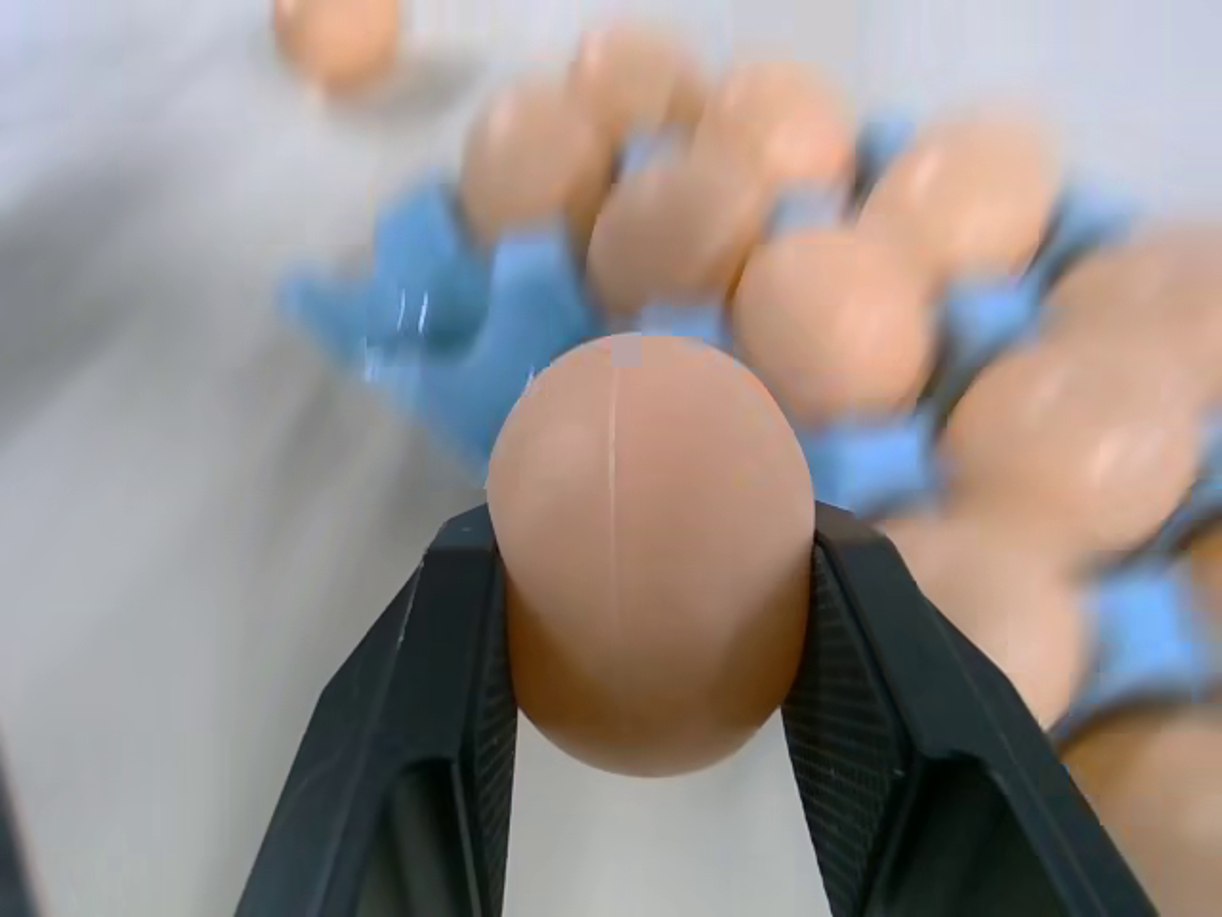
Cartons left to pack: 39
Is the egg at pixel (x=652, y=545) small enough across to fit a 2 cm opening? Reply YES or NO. NO
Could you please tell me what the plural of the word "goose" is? Geese
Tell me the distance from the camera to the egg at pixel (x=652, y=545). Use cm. approximately 7.1 cm
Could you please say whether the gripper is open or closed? Closed around an egg
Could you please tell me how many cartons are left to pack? There are 39 cartons left to pack.
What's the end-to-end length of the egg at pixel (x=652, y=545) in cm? approximately 4.5 cm
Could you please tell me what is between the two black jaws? A brown egg is held between the two black jaws.
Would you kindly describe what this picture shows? A black gripper holds a brown egg above a pale surface, with a blurry blue carton of more eggs behind it.
